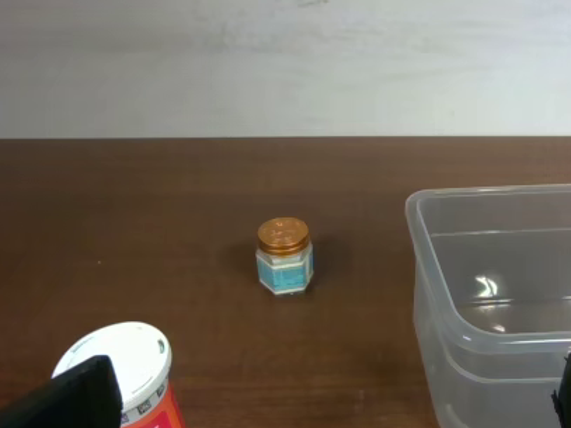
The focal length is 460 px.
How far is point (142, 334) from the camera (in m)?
0.165
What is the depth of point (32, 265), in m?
0.390
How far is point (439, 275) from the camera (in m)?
0.230
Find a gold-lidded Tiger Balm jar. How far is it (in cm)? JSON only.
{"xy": [284, 256], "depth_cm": 34.0}
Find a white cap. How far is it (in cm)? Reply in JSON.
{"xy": [132, 341], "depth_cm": 16.3}
